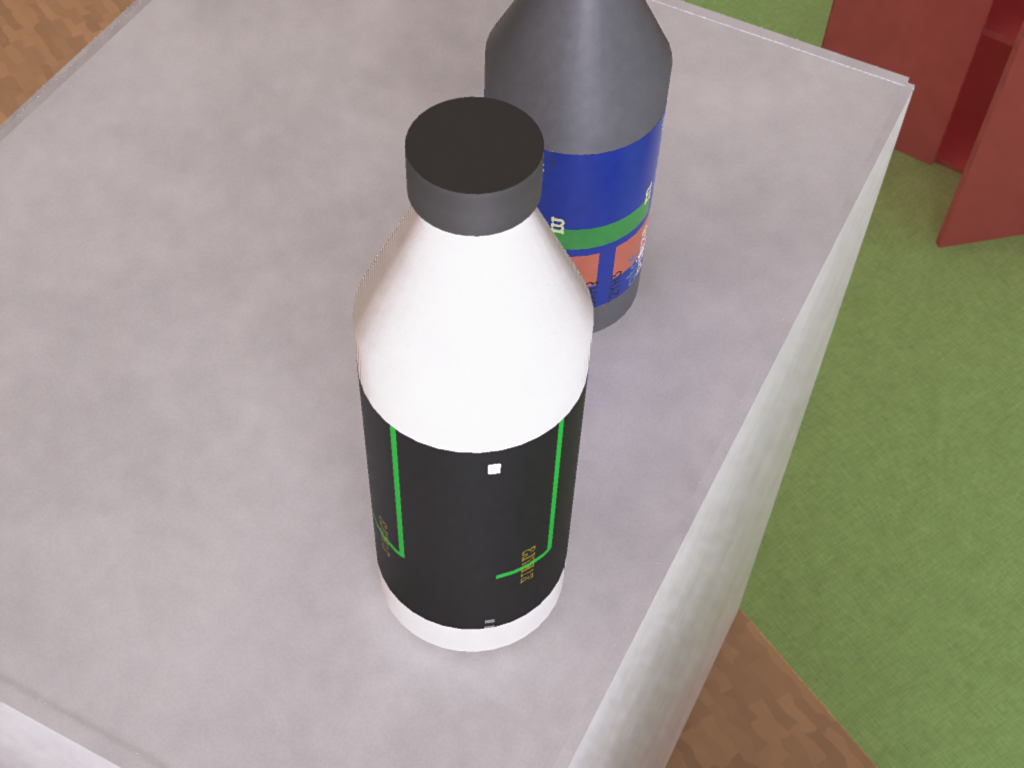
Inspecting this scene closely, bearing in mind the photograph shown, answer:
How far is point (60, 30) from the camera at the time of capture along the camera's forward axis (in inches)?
52.20

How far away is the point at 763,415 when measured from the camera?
21.49 inches

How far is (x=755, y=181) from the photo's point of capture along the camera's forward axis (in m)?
0.554

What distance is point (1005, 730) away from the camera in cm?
188.2

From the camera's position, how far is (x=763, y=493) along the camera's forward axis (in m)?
0.731

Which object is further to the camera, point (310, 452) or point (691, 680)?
point (691, 680)

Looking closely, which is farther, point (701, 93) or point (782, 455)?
point (782, 455)

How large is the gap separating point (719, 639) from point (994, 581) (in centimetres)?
125.9

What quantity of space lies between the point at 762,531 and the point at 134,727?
52.7cm

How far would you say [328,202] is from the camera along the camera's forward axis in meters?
0.541

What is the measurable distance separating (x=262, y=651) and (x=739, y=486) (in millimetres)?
228

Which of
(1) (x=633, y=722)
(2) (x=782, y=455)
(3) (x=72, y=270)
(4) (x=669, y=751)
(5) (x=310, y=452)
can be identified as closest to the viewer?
(5) (x=310, y=452)

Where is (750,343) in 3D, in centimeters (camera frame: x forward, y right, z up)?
(50.5, 8.7, 1.5)

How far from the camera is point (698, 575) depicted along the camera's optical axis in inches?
22.07

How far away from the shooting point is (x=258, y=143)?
559mm

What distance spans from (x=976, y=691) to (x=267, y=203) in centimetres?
163.6

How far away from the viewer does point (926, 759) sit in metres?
1.855

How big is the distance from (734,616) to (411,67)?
515 mm

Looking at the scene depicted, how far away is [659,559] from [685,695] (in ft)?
1.229

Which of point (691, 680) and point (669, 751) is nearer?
point (691, 680)

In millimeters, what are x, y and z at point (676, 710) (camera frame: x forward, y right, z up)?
(778, 92, -183)

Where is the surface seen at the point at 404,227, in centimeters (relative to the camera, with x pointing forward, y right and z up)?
(31.9, -2.5, 3.6)

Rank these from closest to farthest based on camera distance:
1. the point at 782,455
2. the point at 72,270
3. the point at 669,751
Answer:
the point at 72,270 < the point at 782,455 < the point at 669,751
